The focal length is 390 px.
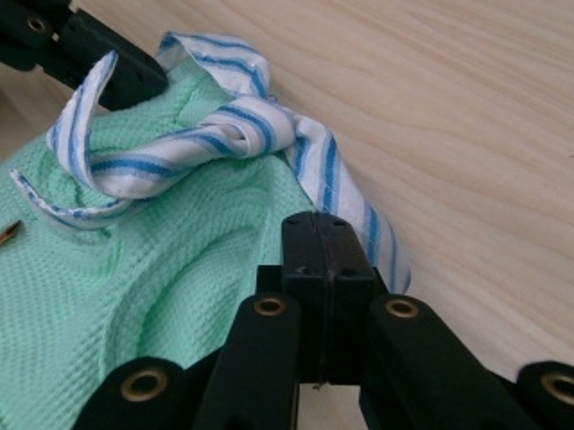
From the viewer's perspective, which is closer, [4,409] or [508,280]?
[4,409]

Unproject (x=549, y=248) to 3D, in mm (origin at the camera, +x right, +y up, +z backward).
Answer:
(94, -12, -141)

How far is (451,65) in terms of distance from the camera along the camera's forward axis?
0.603 feet

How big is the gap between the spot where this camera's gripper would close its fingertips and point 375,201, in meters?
0.052

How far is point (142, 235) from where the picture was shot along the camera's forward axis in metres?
0.106

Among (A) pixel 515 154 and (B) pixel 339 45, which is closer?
(A) pixel 515 154

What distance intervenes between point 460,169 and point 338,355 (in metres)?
0.111

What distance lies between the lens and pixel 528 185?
15.3 centimetres

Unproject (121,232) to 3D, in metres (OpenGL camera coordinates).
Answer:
(-0.047, -0.005, -0.108)

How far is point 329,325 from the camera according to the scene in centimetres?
7.5

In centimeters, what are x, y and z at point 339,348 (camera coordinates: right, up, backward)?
(1.0, -2.6, -7.6)

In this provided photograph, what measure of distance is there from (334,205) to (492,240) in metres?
0.073

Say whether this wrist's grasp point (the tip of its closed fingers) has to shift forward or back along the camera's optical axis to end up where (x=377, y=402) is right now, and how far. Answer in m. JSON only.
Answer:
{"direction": "back", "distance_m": 0.045}

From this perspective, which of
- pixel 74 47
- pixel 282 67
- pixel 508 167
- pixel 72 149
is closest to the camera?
pixel 72 149

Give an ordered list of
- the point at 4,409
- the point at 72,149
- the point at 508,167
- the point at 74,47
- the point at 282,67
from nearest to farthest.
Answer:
1. the point at 72,149
2. the point at 4,409
3. the point at 74,47
4. the point at 508,167
5. the point at 282,67

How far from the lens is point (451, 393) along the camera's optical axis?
51 mm

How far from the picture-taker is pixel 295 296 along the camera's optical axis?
0.075 meters

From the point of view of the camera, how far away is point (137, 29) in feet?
0.692

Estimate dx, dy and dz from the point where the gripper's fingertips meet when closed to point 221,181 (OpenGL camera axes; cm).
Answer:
(-2.4, 1.6, -0.2)

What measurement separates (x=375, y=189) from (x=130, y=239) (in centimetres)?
9.5

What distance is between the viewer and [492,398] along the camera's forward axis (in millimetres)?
50

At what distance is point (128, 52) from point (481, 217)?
14.3cm

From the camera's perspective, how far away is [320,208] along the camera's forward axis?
0.357 ft

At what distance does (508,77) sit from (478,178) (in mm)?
58

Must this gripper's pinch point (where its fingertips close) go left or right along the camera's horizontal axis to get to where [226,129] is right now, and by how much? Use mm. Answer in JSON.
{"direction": "left", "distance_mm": 21}

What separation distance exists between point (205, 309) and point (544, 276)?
0.379ft

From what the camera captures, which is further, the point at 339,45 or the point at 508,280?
the point at 339,45
